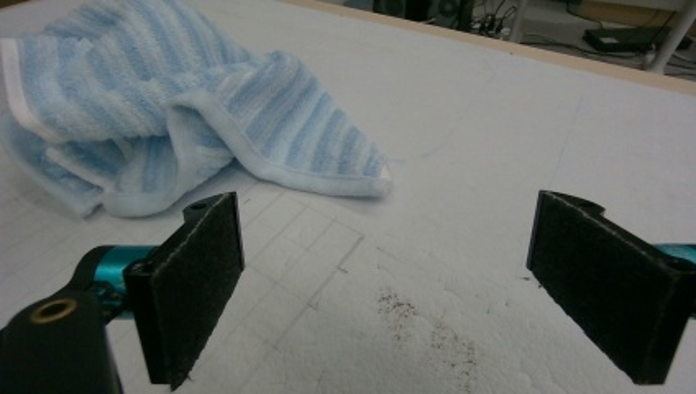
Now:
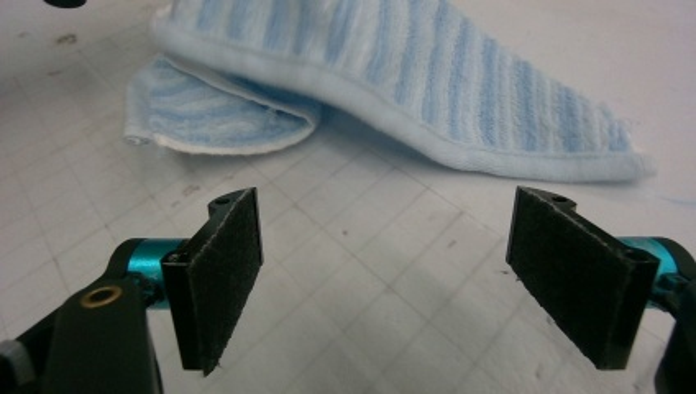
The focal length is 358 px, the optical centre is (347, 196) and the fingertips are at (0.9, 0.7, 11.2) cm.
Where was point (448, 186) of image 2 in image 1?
[254, 191]
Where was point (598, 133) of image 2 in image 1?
[360, 162]
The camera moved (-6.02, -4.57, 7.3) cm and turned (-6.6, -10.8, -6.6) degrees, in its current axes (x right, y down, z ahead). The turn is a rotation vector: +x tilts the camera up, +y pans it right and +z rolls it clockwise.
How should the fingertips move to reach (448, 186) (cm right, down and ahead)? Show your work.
In image 1: (254, 191)
Lens distortion: small
With the camera's turn undone = (254, 191) rotated by (6.6, 10.8, 6.6) degrees = (326, 144)
Shift in x = 326 - 448 = -122 px
Pixels from centre = 326 - 347 = -21 px
Depth = (focal length * move right - pixels from centre * move ahead) / shift = (358 * (-6.02) - (-21) * 7.3) / (-122) = (-2155.16 - (-153.3)) / (-122) = -2001.86 / (-122) = 16.4 cm
Right of the camera = (x - centre x) * depth / focal length = (448 - 347) * 16.4 / 358 = 4.6 cm
Down from the camera = (y - centre y) * depth / focal length = (186 - 196) * 16.4 / 358 = -0.5 cm
Offset = (right, down, depth) - fingertips = (4.6, -0.5, 16.4) - (0.9, 0.7, 11.2) = (3.7, -1.2, 5.2) cm
Would the fingertips close on that exact spot? no
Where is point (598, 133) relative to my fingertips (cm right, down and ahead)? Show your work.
In image 1: (360, 162)
Lens distortion: small
With the camera's turn undone = (360, 162) rotated by (6.6, 10.8, 6.6) degrees = (436, 124)
Shift in x = 436 - 598 = -162 px
Pixels from centre = 436 - 347 = 89 px
Depth = (focal length * move right - pixels from centre * move ahead) / shift = (358 * (-6.02) - 89 * 7.3) / (-162) = (-2155.16 - 649.7) / (-162) = -2804.86 / (-162) = 17.3 cm
Right of the camera = (x - centre x) * depth / focal length = (598 - 347) * 17.3 / 358 = 12.1 cm
Down from the camera = (y - centre y) * depth / focal length = (133 - 196) * 17.3 / 358 = -3.0 cm
Offset = (right, down, depth) - fingertips = (12.1, -3.0, 17.3) - (0.9, 0.7, 11.2) = (11.2, -3.7, 6.1) cm
Would the fingertips close on that exact spot? no
